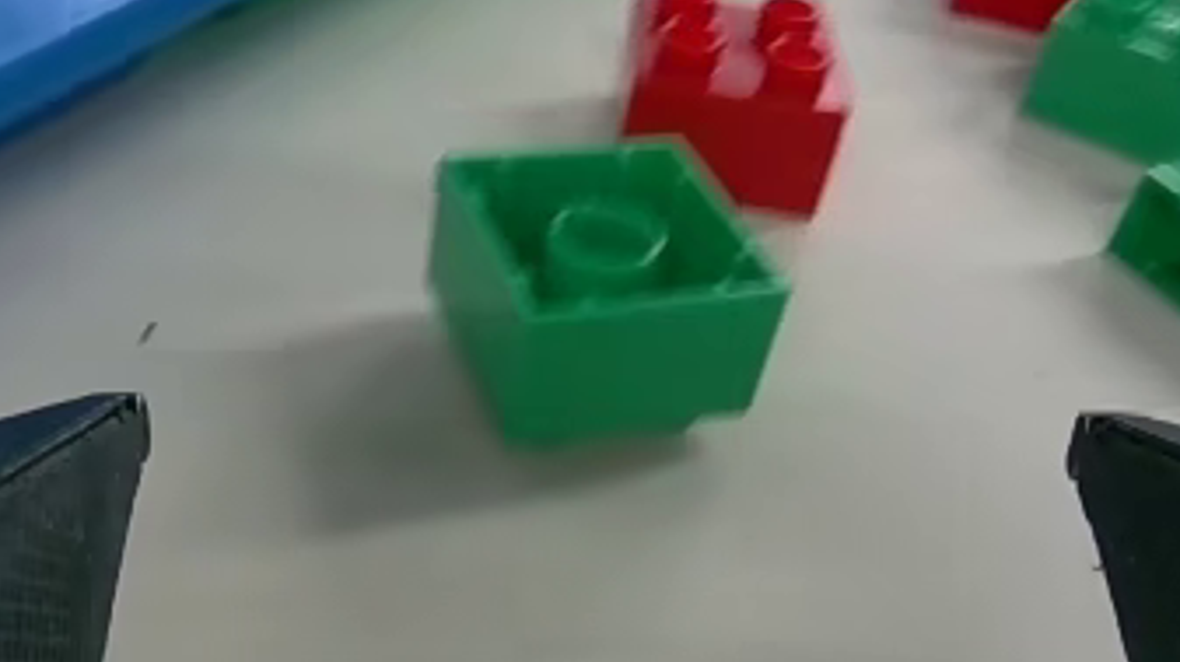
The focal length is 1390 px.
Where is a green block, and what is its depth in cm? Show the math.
Position in the image: (607, 292)
Edge pixels: (441, 308), (779, 275)
Size in the image = √((779 - 441)² + (308 - 275)²) = 340 px
True size ≈ 4.2 cm
Distance from the camera = focal length × true size / size in the image = 1390 × 4.2 / 340 = 17.2 cm
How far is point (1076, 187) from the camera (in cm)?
24.0
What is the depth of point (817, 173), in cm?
21.4
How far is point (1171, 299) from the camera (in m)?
0.215
